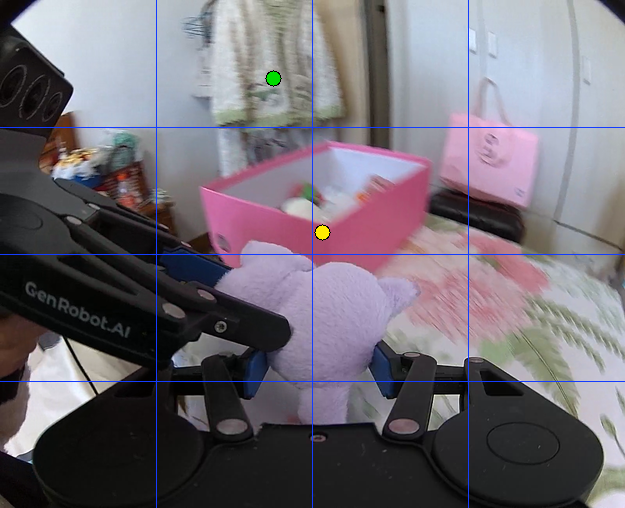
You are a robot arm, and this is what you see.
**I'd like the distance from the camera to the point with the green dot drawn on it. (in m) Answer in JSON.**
{"value_m": 0.871}

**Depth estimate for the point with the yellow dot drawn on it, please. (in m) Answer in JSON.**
{"value_m": 0.243}

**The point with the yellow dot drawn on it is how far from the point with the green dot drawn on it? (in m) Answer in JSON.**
{"value_m": 0.941}

